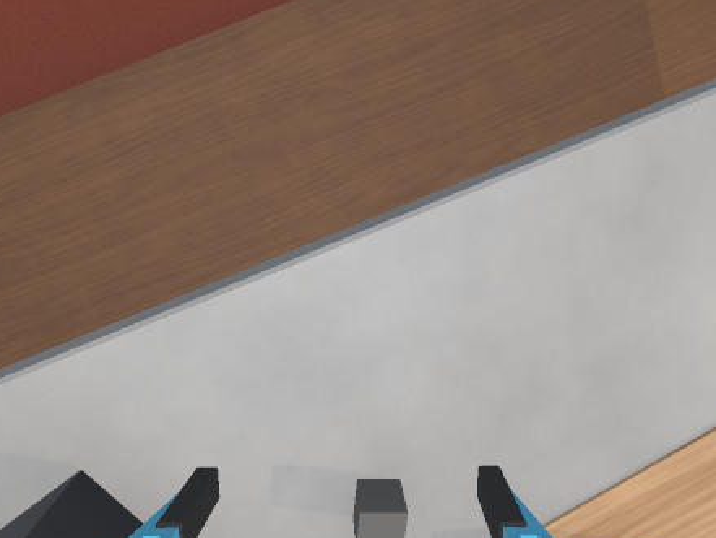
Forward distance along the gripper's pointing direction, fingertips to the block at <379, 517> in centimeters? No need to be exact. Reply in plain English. About 4 cm, forward only.
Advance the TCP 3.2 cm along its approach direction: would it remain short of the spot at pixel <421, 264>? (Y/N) Y
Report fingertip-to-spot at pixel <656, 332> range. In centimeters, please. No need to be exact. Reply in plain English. About 15 cm straight-line.
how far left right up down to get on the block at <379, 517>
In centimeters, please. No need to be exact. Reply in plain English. Just 1 cm right and 4 cm down.
